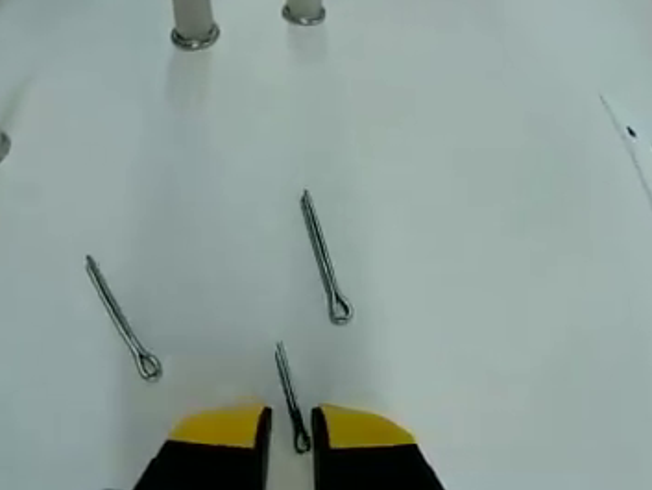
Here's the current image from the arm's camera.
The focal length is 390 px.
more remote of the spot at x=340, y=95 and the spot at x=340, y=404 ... the spot at x=340, y=95
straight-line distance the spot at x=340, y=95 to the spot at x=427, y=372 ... 0.130 m
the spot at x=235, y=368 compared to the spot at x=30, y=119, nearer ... the spot at x=235, y=368
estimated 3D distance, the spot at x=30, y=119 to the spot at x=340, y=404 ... 0.196 m
